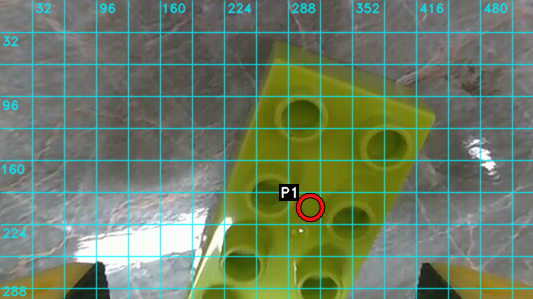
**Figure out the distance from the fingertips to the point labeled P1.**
18 mm

